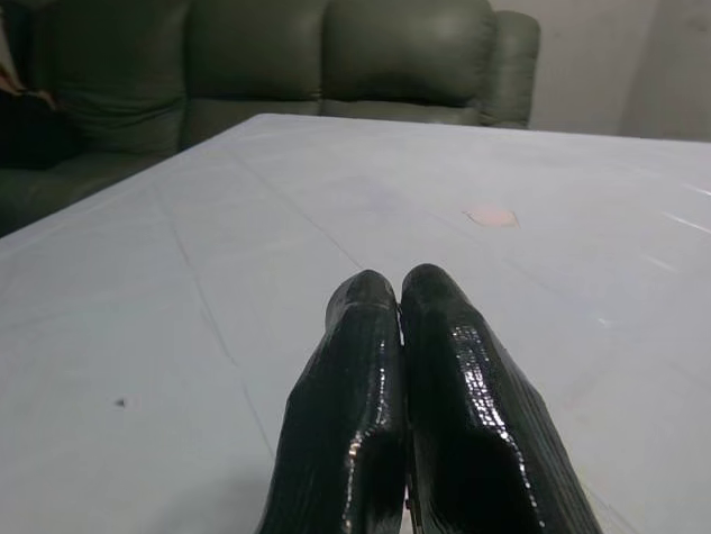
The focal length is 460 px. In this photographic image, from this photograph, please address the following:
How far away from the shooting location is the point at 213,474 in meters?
0.18

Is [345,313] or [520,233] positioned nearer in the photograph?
[345,313]

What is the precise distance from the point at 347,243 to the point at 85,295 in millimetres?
185

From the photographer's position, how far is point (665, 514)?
17.2 centimetres

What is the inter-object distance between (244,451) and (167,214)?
280 mm

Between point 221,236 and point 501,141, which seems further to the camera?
point 501,141

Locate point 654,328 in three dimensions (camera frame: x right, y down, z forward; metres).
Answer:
(0.182, 0.038, 0.276)

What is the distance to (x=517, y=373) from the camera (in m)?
0.07

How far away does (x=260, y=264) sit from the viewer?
0.33 meters

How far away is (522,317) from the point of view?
0.929 ft

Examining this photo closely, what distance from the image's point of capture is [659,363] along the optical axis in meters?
0.25

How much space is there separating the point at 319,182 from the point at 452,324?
0.44 m

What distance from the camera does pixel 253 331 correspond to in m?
0.26

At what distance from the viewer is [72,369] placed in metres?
0.23

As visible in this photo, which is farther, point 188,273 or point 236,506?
point 188,273

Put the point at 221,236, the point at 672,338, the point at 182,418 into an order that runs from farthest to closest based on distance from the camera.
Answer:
the point at 221,236
the point at 672,338
the point at 182,418

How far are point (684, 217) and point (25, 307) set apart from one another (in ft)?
1.79

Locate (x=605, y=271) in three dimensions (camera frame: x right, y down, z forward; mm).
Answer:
(186, 3, 337)

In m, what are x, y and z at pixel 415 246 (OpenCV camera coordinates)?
(0.047, -0.016, 0.363)

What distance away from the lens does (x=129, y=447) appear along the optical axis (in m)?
0.19

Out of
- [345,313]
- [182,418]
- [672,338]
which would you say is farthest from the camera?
[672,338]

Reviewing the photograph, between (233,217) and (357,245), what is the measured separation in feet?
0.40

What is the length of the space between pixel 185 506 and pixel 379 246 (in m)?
0.23
